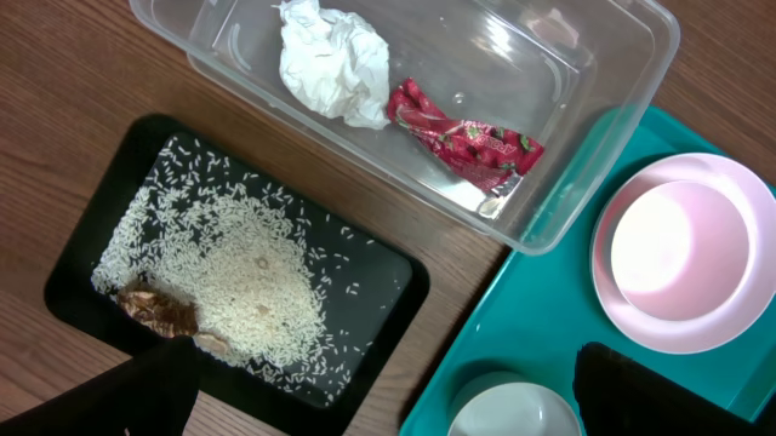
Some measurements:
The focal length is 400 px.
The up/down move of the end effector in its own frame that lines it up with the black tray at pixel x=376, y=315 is 16.9 cm down.
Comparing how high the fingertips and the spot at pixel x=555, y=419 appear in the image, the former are higher.
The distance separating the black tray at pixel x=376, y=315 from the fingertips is 27.6 cm.
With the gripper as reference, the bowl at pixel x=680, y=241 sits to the right.
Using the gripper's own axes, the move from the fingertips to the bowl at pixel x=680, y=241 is 27.2 cm right, 10.7 cm down and 24.8 cm forward.
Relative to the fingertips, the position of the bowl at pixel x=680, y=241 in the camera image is higher.
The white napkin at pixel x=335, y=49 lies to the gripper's left.
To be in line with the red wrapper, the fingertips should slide 7.6 cm right.
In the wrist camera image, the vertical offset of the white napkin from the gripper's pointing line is 5.7 cm up.
